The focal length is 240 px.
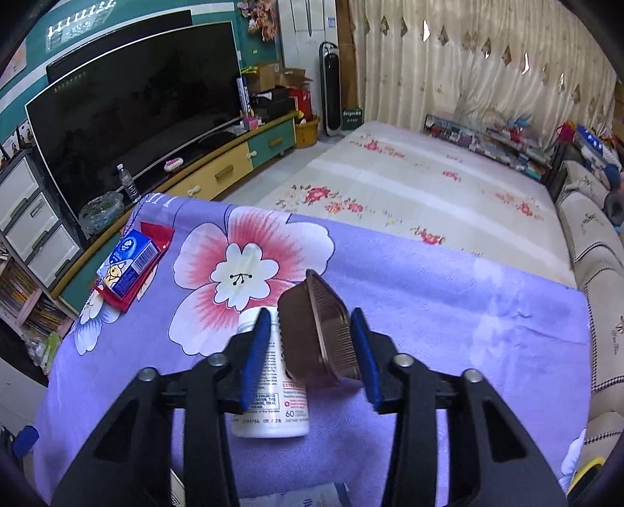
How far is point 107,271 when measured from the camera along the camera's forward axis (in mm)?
196

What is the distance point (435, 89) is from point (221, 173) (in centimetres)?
215.3

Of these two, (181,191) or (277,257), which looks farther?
(181,191)

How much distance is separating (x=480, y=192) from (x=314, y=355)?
61.37 inches

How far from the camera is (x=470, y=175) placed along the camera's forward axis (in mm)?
1302

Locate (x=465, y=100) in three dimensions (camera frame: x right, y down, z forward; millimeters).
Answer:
(1547, -1536, 1613)

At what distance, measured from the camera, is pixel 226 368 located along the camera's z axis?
73 millimetres

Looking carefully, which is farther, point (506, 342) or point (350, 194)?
point (350, 194)

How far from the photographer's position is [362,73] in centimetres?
190.1

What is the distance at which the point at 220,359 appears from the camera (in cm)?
7.6

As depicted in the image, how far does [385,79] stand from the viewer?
1.841m

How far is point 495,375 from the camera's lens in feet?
0.425

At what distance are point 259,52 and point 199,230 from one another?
2261 millimetres

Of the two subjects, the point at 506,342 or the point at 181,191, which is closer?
the point at 506,342

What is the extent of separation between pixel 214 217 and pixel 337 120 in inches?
84.94

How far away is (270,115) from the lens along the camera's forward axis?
5.110 feet

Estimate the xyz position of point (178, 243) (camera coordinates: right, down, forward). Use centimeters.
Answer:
(-15.2, -1.4, 24.8)

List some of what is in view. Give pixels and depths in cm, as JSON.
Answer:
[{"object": "white pill bottle", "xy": [273, 413], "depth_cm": 10.4}, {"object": "brown plastic tray", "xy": [318, 332], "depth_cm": 11.1}, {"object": "purple flowered cloth", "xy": [449, 304], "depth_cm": 17.2}]
